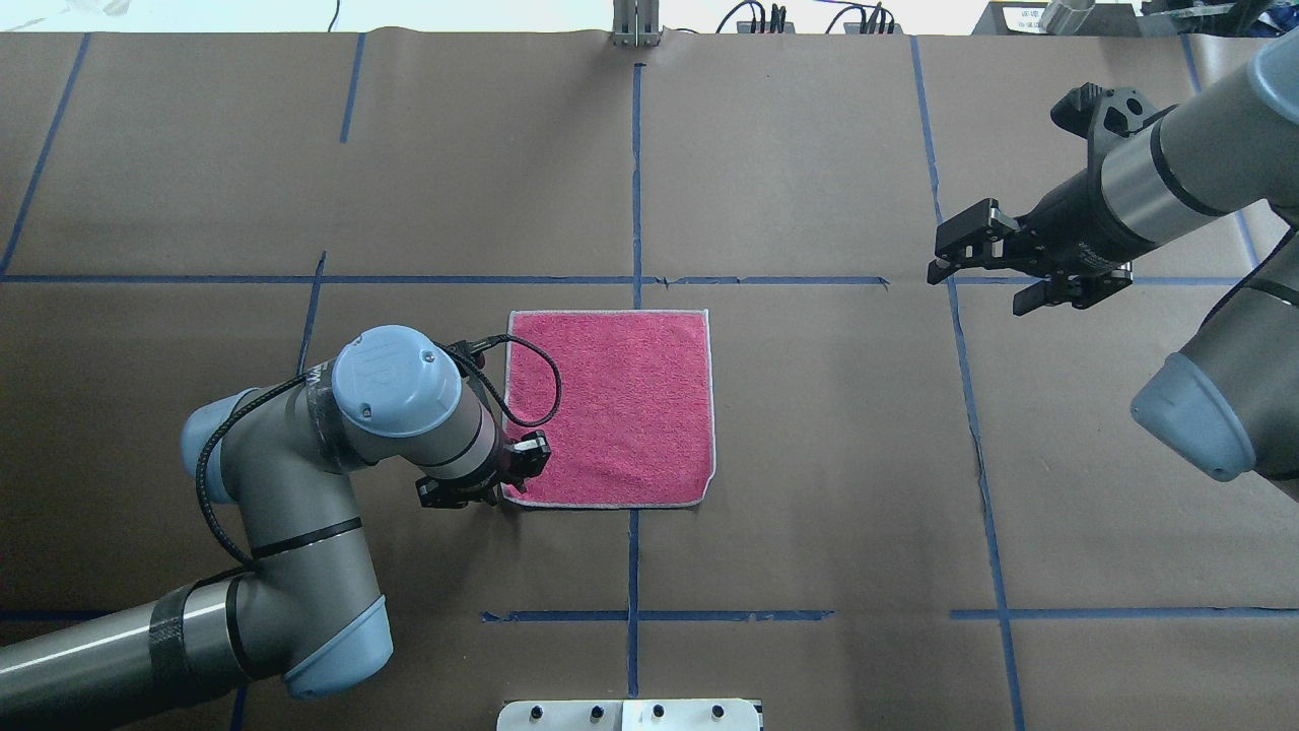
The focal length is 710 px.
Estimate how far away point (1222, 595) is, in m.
0.769
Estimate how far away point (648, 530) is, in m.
0.786
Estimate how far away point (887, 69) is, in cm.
102.1
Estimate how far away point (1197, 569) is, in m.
0.783
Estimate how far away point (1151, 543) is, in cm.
78.9
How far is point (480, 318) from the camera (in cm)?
88.2
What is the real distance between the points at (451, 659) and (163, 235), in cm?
65.2
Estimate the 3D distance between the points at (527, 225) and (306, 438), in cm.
49.8
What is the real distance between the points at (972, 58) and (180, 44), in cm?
114.6
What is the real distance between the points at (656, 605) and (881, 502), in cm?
27.7
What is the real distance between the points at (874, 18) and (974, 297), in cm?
51.8
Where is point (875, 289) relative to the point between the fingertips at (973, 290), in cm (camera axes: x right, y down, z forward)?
-1.6, -2.6, 23.9
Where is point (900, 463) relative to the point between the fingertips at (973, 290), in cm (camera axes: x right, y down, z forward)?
-1.1, 18.2, 16.3
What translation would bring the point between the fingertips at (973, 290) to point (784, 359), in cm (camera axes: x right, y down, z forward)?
-13.7, 6.2, 20.2
